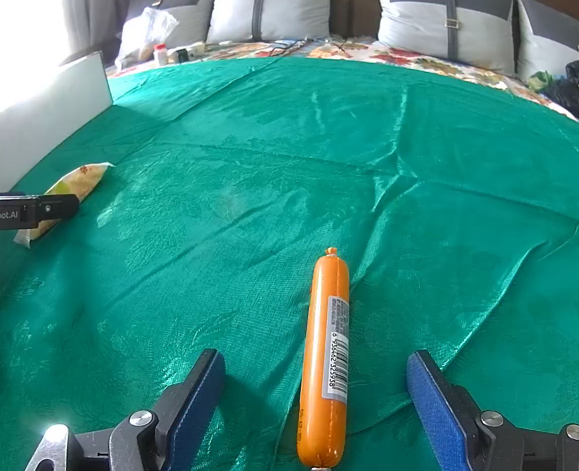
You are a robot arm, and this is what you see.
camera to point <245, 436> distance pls around 97 mm
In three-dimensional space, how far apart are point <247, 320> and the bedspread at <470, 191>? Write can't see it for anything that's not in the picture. around 172 mm
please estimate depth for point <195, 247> around 170 mm
